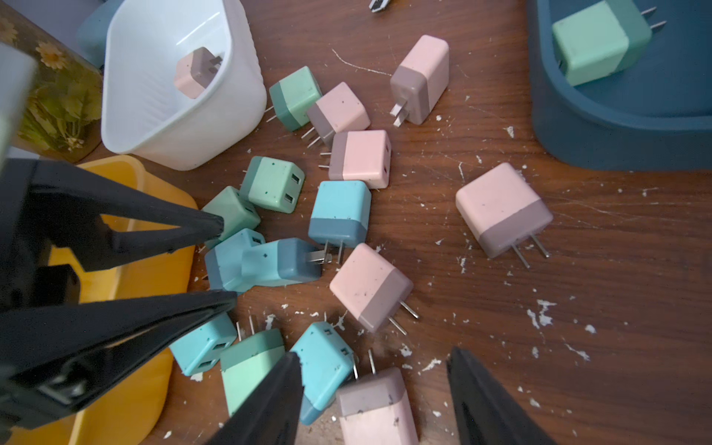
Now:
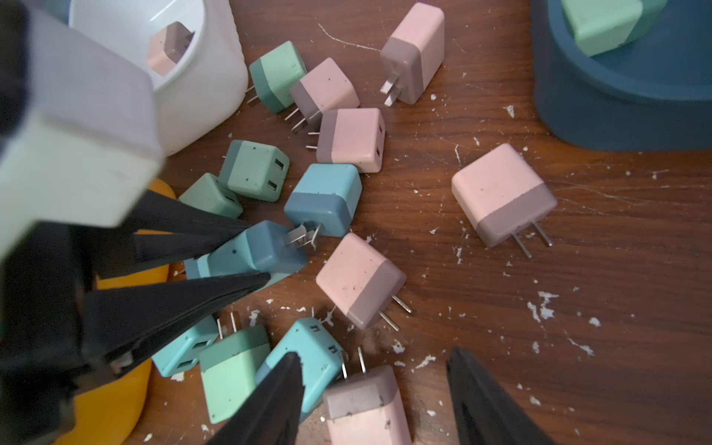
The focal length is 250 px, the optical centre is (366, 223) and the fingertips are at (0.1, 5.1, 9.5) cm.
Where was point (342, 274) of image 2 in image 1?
[354, 281]
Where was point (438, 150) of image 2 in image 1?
[443, 167]
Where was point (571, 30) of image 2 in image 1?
[564, 61]
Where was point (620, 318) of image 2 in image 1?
[614, 325]
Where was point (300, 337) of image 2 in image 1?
[315, 340]
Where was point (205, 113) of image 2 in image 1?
[228, 131]
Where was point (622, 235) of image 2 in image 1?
[615, 248]
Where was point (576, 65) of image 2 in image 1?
[565, 97]
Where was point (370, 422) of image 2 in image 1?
[379, 419]
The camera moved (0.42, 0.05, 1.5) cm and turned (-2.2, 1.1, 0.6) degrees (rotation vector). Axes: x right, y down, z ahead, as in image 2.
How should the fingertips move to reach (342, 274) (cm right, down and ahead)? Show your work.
Same point in image 1: (354, 281)
Lens distortion: small
Corrected for the turn = (354, 281) rotated by (2.2, -1.1, -0.6) degrees = (350, 271)
Shift in x = 350 − 342 = 8 px, too small to triangulate
Depth by eye ≈ 16.8 cm
Right of the camera ≈ -1.6 cm
Down from the camera ≈ 3.2 cm
From the fingertips = (right, down, depth) − fingertips = (-1.6, 3.2, 16.8) − (0.1, 5.1, 9.5) = (-1.7, -1.9, 7.3) cm
Is that point where the fingertips would close? no
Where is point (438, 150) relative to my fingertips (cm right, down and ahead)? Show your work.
Same point in image 1: (443, 167)
Lens distortion: small
Corrected for the turn = (443, 167) rotated by (2.2, -1.1, -0.6) degrees = (438, 156)
Shift in y = 156 − 150 = 6 px, too small to triangulate
Depth by eye ≈ 20.0 cm
Right of the camera ≈ 5.8 cm
Down from the camera ≈ -5.5 cm
From the fingertips = (right, down, depth) − fingertips = (5.8, -5.5, 20.0) − (0.1, 5.1, 9.5) = (5.7, -10.6, 10.5) cm
Is that point where the fingertips would close? no
